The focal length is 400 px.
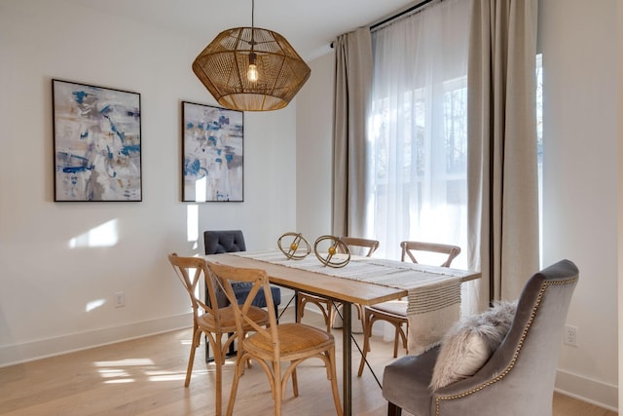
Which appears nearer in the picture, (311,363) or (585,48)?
(585,48)

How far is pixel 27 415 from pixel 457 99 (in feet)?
10.9

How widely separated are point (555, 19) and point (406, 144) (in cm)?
129

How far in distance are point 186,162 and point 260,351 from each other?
229 centimetres

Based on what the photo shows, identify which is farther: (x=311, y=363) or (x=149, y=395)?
(x=311, y=363)

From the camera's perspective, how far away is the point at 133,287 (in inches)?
135

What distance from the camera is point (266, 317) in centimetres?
239

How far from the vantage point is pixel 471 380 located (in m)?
1.33

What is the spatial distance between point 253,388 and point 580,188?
2.29 m

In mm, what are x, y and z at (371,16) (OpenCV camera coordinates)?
(508, -1626, 3361)

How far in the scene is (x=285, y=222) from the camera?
4523 mm

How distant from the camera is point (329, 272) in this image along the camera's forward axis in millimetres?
2199

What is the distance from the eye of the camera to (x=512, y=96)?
2453mm

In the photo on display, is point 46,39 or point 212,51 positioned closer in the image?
point 212,51

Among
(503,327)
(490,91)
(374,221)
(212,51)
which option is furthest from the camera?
(374,221)

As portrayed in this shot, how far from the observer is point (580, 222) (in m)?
2.30

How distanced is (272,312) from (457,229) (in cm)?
174

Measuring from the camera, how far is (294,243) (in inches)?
108

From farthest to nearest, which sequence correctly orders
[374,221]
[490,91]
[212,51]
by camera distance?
[374,221], [490,91], [212,51]

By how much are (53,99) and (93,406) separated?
2215 mm

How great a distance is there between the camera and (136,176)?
3416 mm

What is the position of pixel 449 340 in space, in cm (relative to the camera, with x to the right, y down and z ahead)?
(50, 48, 143)

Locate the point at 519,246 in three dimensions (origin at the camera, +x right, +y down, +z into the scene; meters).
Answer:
(1.28, 0.24, 2.44)
